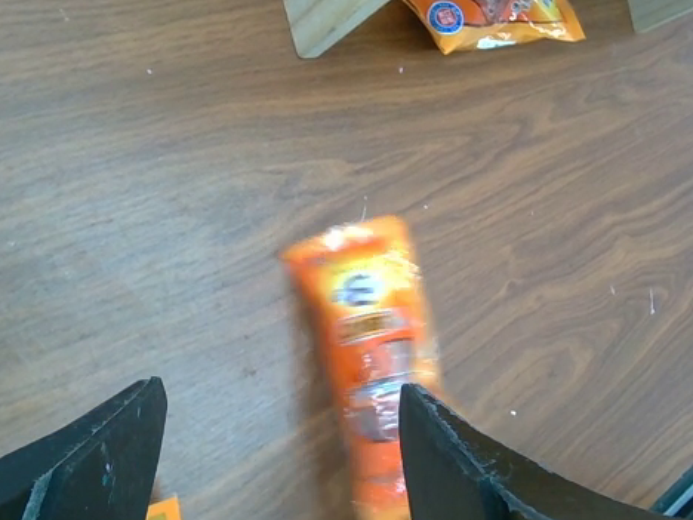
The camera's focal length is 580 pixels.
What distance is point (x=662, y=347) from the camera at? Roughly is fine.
approx. 0.57 meters
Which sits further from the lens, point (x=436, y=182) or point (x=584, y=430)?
point (x=584, y=430)
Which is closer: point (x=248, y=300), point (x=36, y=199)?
point (x=36, y=199)
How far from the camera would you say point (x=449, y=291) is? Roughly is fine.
approx. 0.42 meters
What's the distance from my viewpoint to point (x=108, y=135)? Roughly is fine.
approx. 0.30 meters
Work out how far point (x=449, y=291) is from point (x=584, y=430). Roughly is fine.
approx. 0.19 meters
